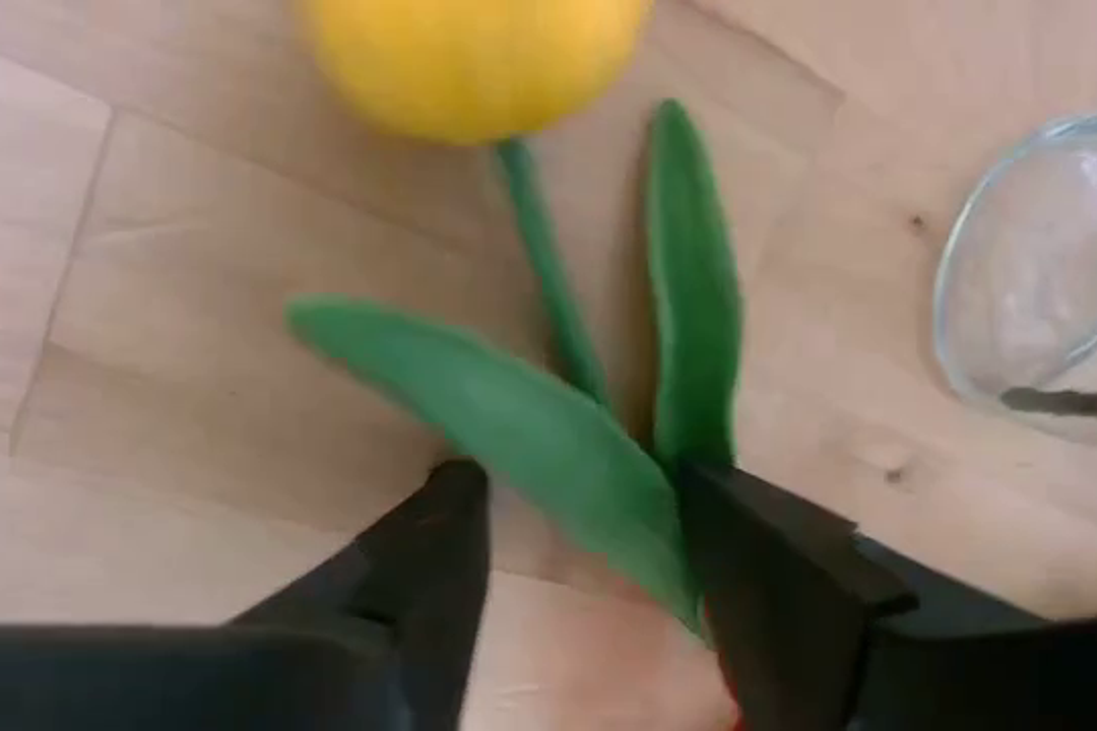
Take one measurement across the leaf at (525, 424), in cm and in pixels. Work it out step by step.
Physical size ≈ 1.5 cm
Endpoints: (491, 470), (558, 381)
Apparent size = √((558 - 491)² + (470 - 381)²) = 111 px
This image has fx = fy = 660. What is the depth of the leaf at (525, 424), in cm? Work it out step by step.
Distance from the camera = focal length × physical size / apparent size = 660 × 1.5 / 111 = 8.9 cm
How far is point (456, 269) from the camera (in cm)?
8.2
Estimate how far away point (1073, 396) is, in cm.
10.9
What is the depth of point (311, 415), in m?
0.087
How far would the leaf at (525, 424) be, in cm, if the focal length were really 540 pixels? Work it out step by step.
Distance from the camera = focal length × physical size / apparent size = 540 × 1.5 / 111 = 7.3 cm
